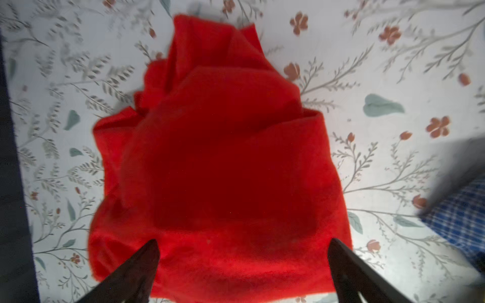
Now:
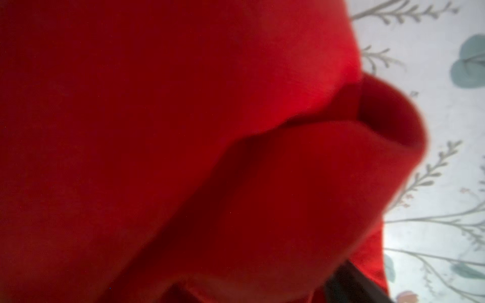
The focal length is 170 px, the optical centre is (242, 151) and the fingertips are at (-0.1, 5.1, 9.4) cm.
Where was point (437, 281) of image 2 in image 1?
[388, 230]
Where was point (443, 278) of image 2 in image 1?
[391, 227]
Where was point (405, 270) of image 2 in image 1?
[367, 224]
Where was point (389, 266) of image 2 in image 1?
[357, 222]
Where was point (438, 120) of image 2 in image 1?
[363, 132]
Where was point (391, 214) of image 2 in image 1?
[351, 186]
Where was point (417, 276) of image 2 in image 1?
[376, 228]
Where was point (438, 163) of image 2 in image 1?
[369, 154]
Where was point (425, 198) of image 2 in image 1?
[367, 175]
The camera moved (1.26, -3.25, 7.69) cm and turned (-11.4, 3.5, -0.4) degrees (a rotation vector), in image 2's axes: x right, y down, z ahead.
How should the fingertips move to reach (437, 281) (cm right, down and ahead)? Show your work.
In image 1: (388, 230)
Lens distortion: small
Corrected for the turn = (388, 230) rotated by (11.4, -3.5, 0.4) degrees = (362, 190)
Parallax in y = 190 - 281 = -91 px
Pixels from centre = 190 - 151 = 39 px
Depth = (focal length * move down - pixels from centre * move ahead) / parallax = (170 * (-3.25) - 39 * 7.69) / (-91) = (-552.5 - 299.91) / (-91) = -852.41 / (-91) = 9.4 cm
Right of the camera ~ 10.8 cm
Down from the camera ~ 6.7 cm
Offset = (right, down, depth) - fingertips = (10.8, 6.7, 9.4) - (-0.1, 5.1, 9.4) = (10.9, 1.6, 0.0) cm
Is that point where the fingertips would close? no
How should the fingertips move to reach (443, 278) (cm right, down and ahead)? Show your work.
In image 1: (391, 227)
Lens distortion: small
Corrected for the turn = (391, 227) rotated by (11.4, -3.5, 0.4) degrees = (365, 188)
Parallax in y = 188 - 278 = -90 px
Pixels from centre = 188 - 151 = 37 px
Depth = (focal length * move down - pixels from centre * move ahead) / parallax = (170 * (-3.25) - 37 * 7.69) / (-90) = (-552.5 - 284.53) / (-90) = -837.03 / (-90) = 9.3 cm
Right of the camera ~ 11.0 cm
Down from the camera ~ 6.5 cm
Offset = (right, down, depth) - fingertips = (11.0, 6.5, 9.3) - (-0.1, 5.1, 9.4) = (11.1, 1.4, -0.1) cm
Is that point where the fingertips would close? no
